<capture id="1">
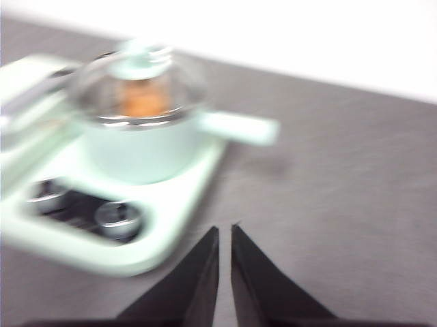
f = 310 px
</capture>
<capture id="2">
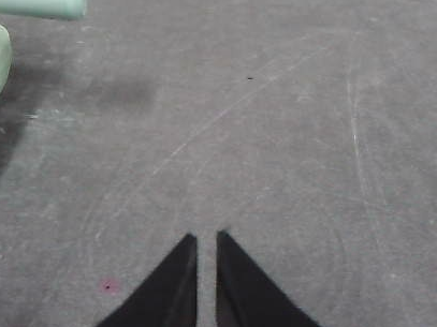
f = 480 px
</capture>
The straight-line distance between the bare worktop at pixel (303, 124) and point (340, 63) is 138 millimeters.
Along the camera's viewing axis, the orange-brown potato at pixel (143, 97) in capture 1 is 337 millimeters out.
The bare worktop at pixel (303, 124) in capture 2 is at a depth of 399 millimeters.
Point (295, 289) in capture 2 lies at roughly 265 millimeters from the camera.
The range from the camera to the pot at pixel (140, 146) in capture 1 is 321 millimeters.
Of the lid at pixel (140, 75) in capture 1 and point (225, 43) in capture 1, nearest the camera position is the lid at pixel (140, 75) in capture 1.
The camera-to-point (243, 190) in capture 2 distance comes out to 327 millimeters.
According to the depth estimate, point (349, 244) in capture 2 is 295 millimeters from the camera.
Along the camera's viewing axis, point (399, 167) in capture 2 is 363 millimeters out.
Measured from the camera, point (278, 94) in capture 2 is 439 millimeters away.
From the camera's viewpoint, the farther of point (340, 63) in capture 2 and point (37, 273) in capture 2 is point (340, 63) in capture 2.
